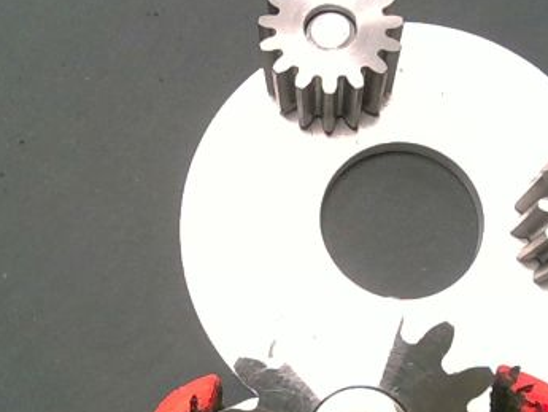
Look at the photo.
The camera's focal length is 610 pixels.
**Question:** As seen in the photo, which lies farther from the camera: pixel <62, 81> or pixel <116, 336>?
**Answer:** pixel <62, 81>

**Question:** Work out how far the pale round plate seen at <251, 237> is from the camera's viewpoint. (in centimeters)
**Answer:** 19.1 centimeters

**Question:** Please report the distance between the lens and pixel <356, 256>. (in centimeters)
**Answer:** 19.2 centimeters

**Question:** Judging from the image, how far is pixel <356, 256> from the pale round plate seen at <251, 237>? (in centimeters)
**Answer:** 3.4 centimeters

**Question:** Could you tell me how far apart pixel <445, 215> and pixel <248, 159> really are? (in centimeters)
**Answer:** 6.6 centimeters

**Question:** Find the real distance, not the image one, between pixel <116, 336> and pixel <123, 38>. (in centimeters)
**Answer:** 10.5 centimeters

